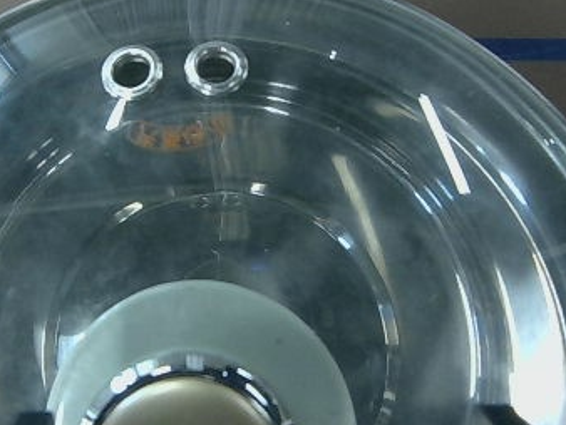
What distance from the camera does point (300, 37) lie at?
21.3cm

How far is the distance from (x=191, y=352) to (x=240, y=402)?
0.048 ft

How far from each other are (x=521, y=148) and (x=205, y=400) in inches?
4.31

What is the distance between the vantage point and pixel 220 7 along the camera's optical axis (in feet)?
0.694

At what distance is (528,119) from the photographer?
0.204 meters

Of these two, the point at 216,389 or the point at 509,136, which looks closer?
the point at 216,389

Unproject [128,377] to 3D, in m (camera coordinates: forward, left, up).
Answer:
(0.152, 0.030, -0.032)

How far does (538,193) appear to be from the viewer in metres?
0.210

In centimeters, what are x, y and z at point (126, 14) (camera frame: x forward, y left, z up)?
(21.1, 4.4, 5.6)

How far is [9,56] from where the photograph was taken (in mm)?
208

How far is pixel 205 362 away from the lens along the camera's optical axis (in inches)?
6.11

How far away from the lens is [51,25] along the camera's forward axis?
0.683 ft

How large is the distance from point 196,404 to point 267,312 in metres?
0.031

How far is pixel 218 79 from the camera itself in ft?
0.717

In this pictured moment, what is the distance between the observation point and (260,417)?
0.151 meters

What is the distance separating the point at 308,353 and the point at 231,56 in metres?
0.088

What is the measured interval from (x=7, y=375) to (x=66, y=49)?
3.89 inches

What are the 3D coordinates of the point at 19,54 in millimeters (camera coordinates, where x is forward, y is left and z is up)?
(208, 74, 44)

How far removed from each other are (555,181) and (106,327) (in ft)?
0.394
